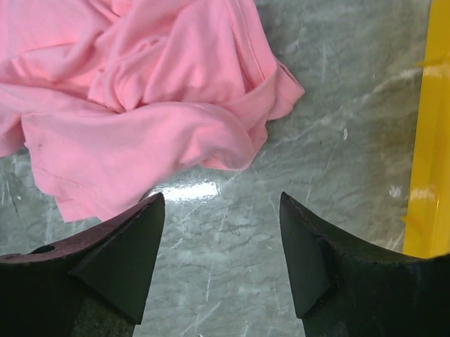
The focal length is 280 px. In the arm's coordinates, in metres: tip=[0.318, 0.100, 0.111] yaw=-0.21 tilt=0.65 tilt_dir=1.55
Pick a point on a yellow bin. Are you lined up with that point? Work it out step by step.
Yellow bin: at (427, 234)
Where the gripper would land if it went straight down: (242, 160)
Gap right in the image ≈ 0.136 m
Gap up in the image ≈ -0.038 m
Image right, in the arm's axes = (cos(yaw), sin(yaw)) = (cos(-0.21), sin(-0.21)) = (0.978, -0.208)
Image up, in the arm's axes = (-sin(yaw), cos(yaw)) = (0.208, 0.978)
Move = gap right × image right + gap up × image up = 0.136 × (0.978, -0.208) + (-0.038) × (0.208, 0.978) = (0.125, -0.065) m
New position = tip + move = (0.318, 0.100) + (0.125, -0.065) = (0.443, 0.035) m
Distance to move = √(0.125² + (-0.065)²) = 0.141 m
Lined up (within 0.02 m)? 0.141 ≥ 0.02, so no
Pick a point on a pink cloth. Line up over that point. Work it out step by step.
Pink cloth: at (125, 93)
Where the gripper would land if it went straight down: (242, 160)
Gap right in the image ≈ -0.072 m
Gap up in the image ≈ 0.058 m
Image right, in the arm's axes = (cos(yaw), sin(yaw)) = (cos(-0.21), sin(-0.21)) = (0.978, -0.208)
Image up, in the arm's axes = (-sin(yaw), cos(yaw)) = (0.208, 0.978)
Move = gap right × image right + gap up × image up = -0.072 × (0.978, -0.208) + 0.058 × (0.208, 0.978) = (-0.058, 0.072) m
New position = tip + move = (0.318, 0.100) + (-0.058, 0.072) = (0.260, 0.172) m
Distance to move = √((-0.058)² + 0.072²) = 0.092 m
Lined up already (within 0.02 m)? 0.092 ≥ 0.02, so no
